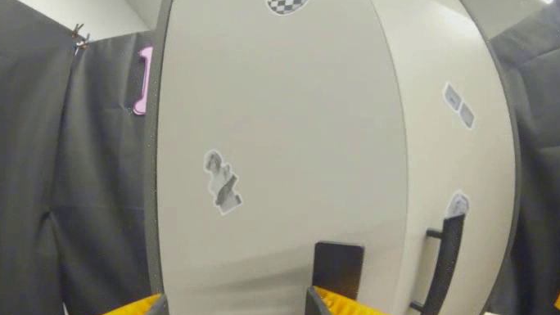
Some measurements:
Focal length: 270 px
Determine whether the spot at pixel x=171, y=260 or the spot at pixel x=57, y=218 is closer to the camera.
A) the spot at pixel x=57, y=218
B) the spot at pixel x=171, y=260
B
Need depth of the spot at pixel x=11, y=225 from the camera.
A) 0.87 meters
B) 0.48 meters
B
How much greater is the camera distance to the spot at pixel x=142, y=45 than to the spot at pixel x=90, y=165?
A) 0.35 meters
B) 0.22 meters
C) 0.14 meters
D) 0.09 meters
C
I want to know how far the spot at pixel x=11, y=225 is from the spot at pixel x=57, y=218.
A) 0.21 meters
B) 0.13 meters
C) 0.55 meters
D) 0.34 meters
A
